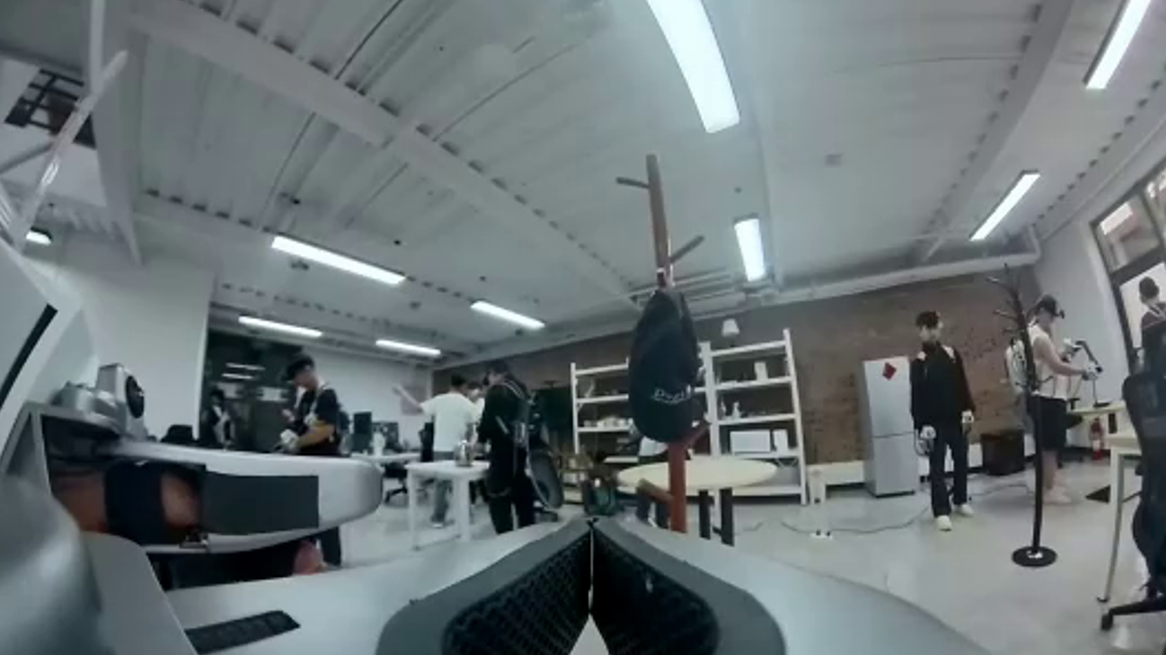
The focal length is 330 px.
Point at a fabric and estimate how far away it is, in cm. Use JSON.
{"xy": [667, 408], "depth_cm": 56.3}
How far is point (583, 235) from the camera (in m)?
3.159
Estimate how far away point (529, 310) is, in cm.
504.5
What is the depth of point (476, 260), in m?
3.454
